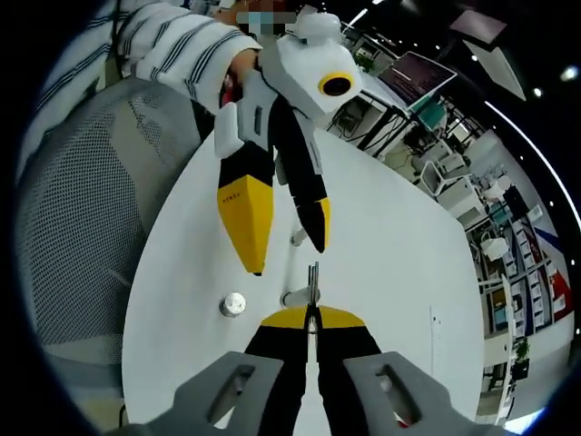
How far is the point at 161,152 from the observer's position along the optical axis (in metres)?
0.209

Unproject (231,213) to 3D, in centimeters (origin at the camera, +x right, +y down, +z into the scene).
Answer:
(-3.5, -0.4, 9.2)

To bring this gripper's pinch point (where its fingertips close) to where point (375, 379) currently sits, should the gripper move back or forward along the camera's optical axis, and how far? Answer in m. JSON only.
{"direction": "back", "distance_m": 0.083}

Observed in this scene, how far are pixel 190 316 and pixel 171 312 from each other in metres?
0.024

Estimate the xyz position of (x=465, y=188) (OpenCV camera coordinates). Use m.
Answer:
(2.802, -0.582, 2.397)

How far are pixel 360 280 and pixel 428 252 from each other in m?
0.305

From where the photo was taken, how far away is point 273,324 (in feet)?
0.274

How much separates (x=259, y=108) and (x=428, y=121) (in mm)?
1834

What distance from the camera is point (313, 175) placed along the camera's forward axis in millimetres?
144

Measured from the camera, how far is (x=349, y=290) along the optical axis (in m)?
0.283

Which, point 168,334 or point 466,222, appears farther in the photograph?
point 466,222

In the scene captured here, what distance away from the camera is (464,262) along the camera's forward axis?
0.591 meters

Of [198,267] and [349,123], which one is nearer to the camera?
[198,267]

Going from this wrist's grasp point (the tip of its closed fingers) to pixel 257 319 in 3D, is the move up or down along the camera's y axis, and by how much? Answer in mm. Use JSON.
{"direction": "down", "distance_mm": 54}

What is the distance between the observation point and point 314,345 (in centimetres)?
21.4

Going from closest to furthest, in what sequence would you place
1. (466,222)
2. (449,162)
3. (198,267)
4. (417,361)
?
(198,267), (417,361), (449,162), (466,222)

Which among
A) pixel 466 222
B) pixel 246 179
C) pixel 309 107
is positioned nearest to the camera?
pixel 246 179

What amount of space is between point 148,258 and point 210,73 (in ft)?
0.687

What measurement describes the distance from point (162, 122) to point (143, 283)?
8.50 inches

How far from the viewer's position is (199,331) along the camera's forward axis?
0.166 metres

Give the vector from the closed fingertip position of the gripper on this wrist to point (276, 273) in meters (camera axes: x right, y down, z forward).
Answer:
(-0.038, 0.006, 0.119)

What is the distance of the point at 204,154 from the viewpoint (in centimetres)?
28.4

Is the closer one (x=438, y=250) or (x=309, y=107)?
(x=309, y=107)

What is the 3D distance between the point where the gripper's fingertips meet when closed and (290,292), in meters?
0.120

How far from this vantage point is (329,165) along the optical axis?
42.0 cm

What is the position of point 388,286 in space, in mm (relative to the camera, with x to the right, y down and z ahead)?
(160, 121, 323)

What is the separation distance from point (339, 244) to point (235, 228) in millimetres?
248
